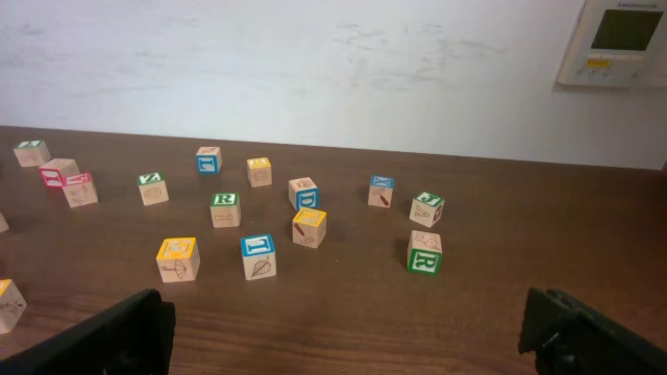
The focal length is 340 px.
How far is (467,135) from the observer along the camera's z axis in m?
0.59

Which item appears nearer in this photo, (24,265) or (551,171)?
(24,265)

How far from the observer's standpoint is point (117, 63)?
0.57 meters

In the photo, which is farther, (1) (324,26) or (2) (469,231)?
(1) (324,26)

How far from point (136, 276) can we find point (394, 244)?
27.1 centimetres

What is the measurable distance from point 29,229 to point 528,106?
2.362 feet

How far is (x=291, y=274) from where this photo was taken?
0.34m

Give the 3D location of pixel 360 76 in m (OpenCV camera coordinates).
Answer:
(0.049, -0.182, 0.559)

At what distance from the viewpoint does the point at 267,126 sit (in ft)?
2.01

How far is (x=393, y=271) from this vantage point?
0.35 metres

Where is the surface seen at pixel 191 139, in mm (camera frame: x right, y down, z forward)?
(-260, -89, 631)

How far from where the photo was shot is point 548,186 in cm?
52.2

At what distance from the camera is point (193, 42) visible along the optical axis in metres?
0.55

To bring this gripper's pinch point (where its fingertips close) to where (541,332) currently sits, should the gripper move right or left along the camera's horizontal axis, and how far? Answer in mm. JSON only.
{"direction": "right", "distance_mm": 50}

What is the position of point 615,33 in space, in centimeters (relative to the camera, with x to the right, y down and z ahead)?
(41.6, -22.3, 49.0)

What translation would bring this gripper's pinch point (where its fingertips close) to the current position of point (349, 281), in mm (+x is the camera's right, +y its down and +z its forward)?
(19, 59, 240)

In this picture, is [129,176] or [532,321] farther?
[129,176]

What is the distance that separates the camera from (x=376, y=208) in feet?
1.47

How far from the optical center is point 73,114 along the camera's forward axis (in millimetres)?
623

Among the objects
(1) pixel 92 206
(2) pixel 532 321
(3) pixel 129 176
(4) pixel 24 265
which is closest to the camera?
(2) pixel 532 321

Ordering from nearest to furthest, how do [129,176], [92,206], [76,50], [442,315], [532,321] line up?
[532,321] → [442,315] → [92,206] → [129,176] → [76,50]

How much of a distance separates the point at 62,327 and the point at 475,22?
61.7 centimetres

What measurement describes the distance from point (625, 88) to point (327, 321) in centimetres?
59.5

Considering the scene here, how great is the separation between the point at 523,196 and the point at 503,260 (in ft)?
0.55

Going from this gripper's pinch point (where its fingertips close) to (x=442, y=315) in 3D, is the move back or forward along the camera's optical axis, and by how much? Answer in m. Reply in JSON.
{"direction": "forward", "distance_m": 0.209}

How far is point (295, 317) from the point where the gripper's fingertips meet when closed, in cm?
21.8

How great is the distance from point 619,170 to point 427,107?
1.171 ft
